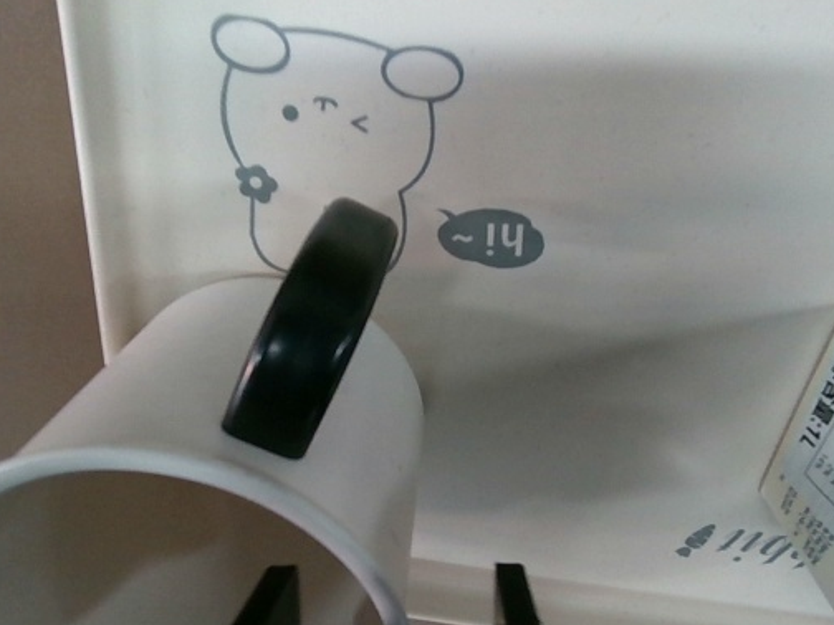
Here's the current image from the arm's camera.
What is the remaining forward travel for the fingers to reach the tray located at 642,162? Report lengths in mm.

6 millimeters

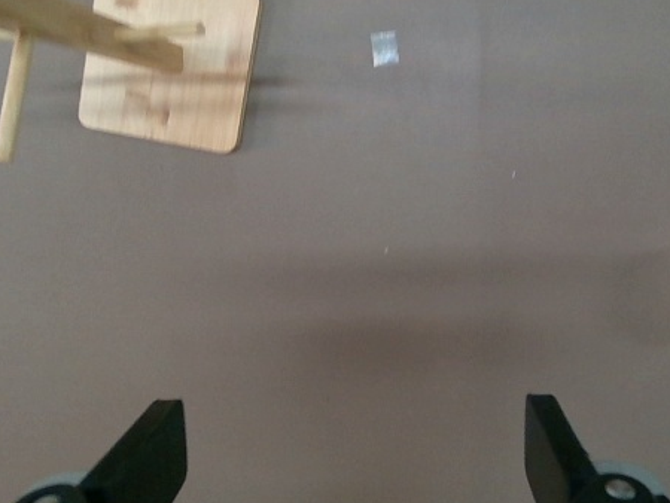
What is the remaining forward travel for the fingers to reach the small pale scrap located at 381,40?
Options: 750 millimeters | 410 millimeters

410 millimeters

